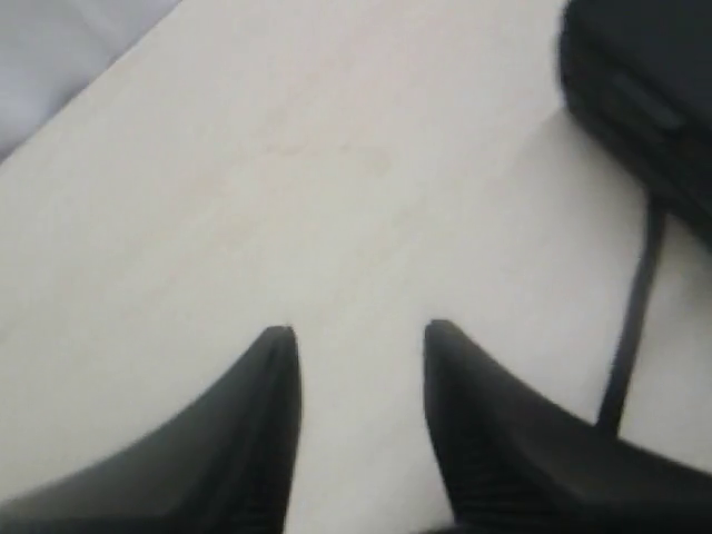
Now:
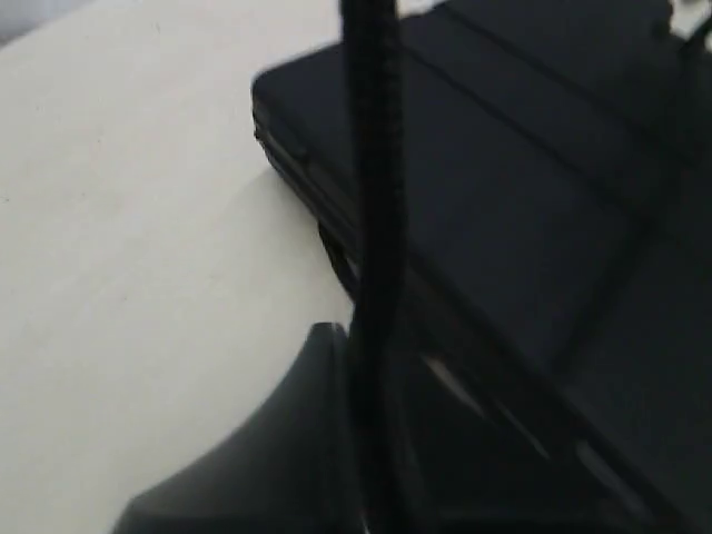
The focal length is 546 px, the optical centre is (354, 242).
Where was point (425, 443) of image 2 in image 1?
on the gripper
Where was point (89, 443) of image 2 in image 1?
[384, 448]
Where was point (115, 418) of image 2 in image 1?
[408, 427]
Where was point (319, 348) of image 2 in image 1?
on the gripper
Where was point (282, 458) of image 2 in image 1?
on the gripper
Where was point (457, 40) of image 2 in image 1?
out of view
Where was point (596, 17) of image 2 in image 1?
out of view
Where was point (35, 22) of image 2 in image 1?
out of view
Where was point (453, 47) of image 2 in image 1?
out of view
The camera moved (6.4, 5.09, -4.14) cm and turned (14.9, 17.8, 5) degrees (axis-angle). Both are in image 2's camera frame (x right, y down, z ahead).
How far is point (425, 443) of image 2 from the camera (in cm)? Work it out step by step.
In image 1: it moves with the camera, so can't triangulate
Estimated depth ≈ 6.9 cm
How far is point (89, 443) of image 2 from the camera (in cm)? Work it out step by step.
In image 1: (384, 448)
Lens distortion: small
Without the rotation = (384, 448) rotated by (-14.9, -17.8, -5) degrees = (230, 647)
Disparity in y = 647 - 443 = 204 px
Pixels from centre = 647 - 242 = 405 px
Depth = (focal length × move down - pixels from centre × move ahead) / disparity = (546 × 5.09 - 405 × (-4.14)) / 204 = (2779.14 - (-1676.7)) / 204 = 4455.84 / 204 = 21.8 cm
